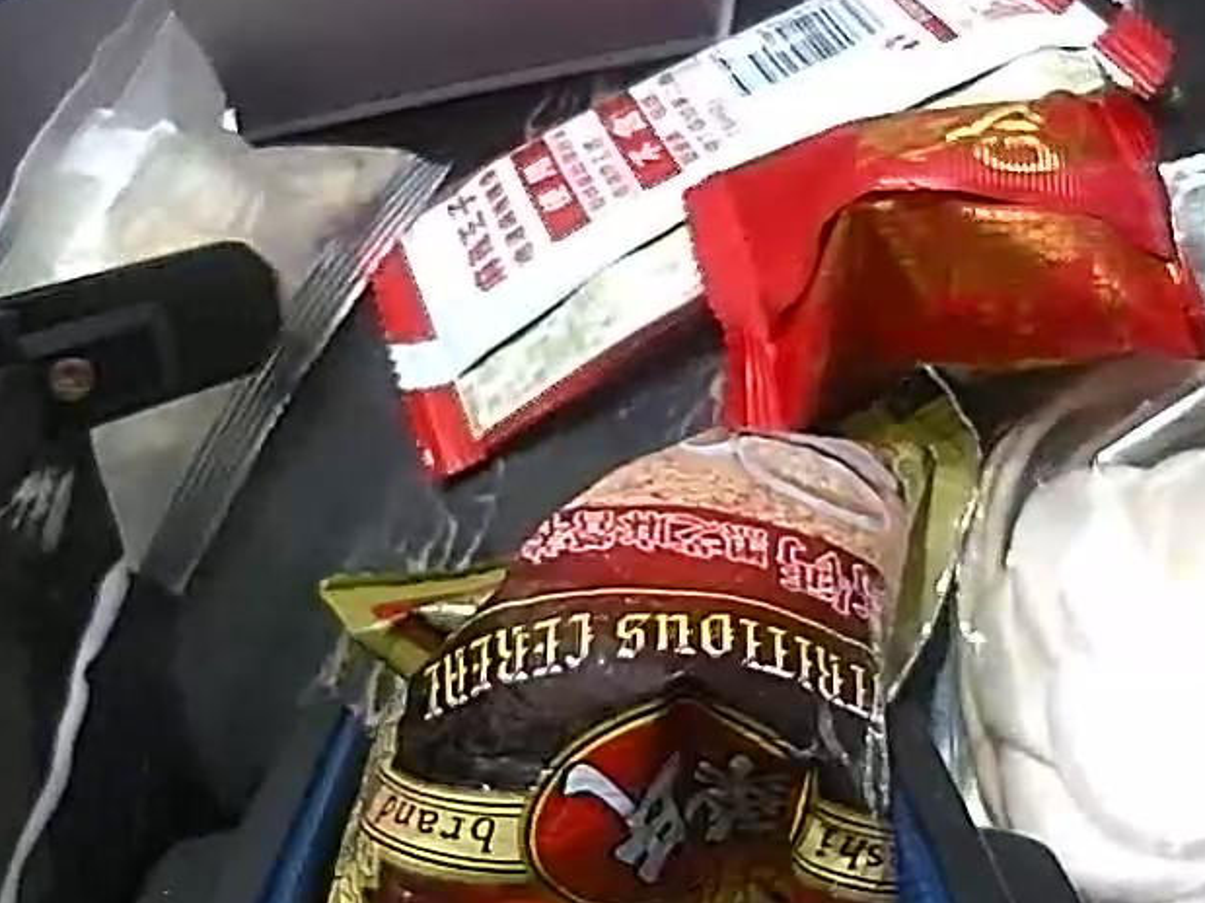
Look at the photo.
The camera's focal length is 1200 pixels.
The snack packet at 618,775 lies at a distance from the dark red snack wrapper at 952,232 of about eight centimetres.
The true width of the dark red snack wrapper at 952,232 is three centimetres.
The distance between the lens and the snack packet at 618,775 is nine centimetres.
